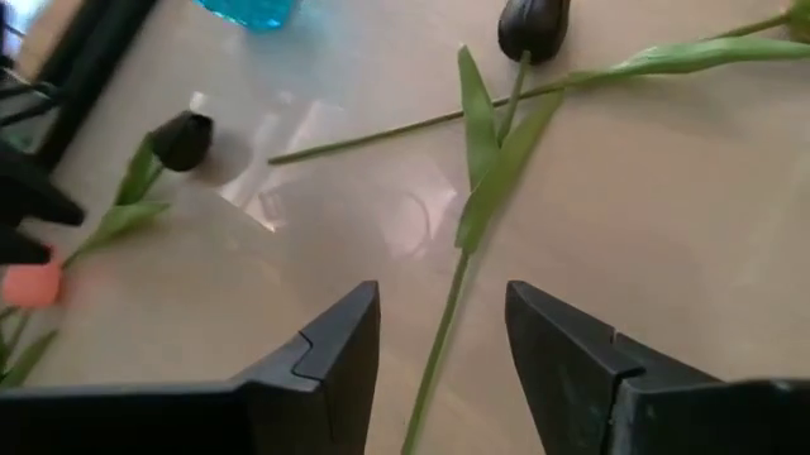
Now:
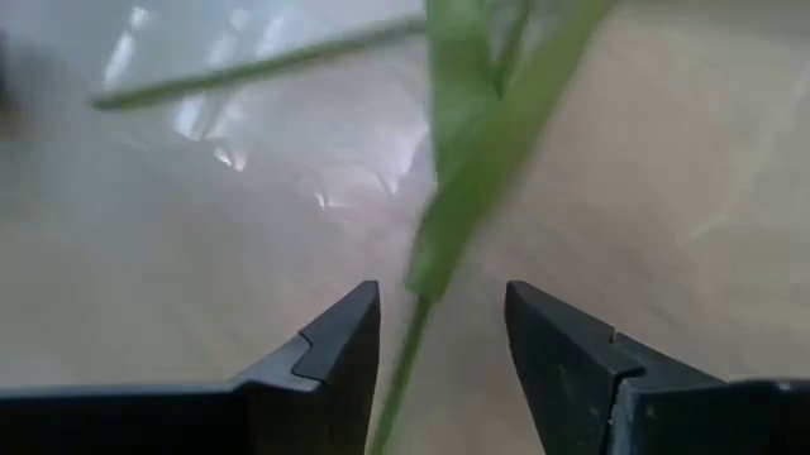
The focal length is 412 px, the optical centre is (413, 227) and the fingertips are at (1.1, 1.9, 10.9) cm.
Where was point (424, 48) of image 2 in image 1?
[463, 126]
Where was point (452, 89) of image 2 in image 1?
[479, 147]
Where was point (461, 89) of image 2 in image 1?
[481, 145]
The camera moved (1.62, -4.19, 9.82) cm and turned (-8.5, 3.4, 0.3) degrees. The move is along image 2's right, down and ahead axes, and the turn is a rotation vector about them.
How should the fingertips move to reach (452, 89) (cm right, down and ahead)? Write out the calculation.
Match in image 1: (479, 147)
Lens distortion: small
With the camera's turn undone = (479, 147) rotated by (8.5, -3.4, -0.3) degrees = (456, 82)
Parallax in y = 82 − 89 = -7 px, too small to triangulate
Estimated depth ≈ 12.2 cm
Right of the camera = (x − centre x) × depth / focal length = (452 − 413) × 12.2 / 412 = 1.2 cm
Down from the camera = (y − centre y) × depth / focal length = (89 − 227) × 12.2 / 412 = -4.1 cm
Offset = (right, down, depth) − fingertips = (1.2, -4.1, 12.2) − (1.1, 1.9, 10.9) = (0.1, -6.0, 1.3) cm
Would closing now pinch that exact spot? no
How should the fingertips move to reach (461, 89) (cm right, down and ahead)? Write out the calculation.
Match in image 1: (481, 145)
Lens distortion: small
With the camera's turn undone = (481, 145) rotated by (8.5, -3.4, -0.3) degrees = (458, 80)
Parallax in y = 80 − 89 = -9 px, too small to triangulate
Estimated depth ≈ 12.1 cm
Right of the camera = (x − centre x) × depth / focal length = (461 − 413) × 12.1 / 412 = 1.4 cm
Down from the camera = (y − centre y) × depth / focal length = (89 − 227) × 12.1 / 412 = -4.1 cm
Offset = (right, down, depth) − fingertips = (1.4, -4.1, 12.1) − (1.1, 1.9, 10.9) = (0.3, -6.0, 1.2) cm
Would closing now pinch that exact spot? no
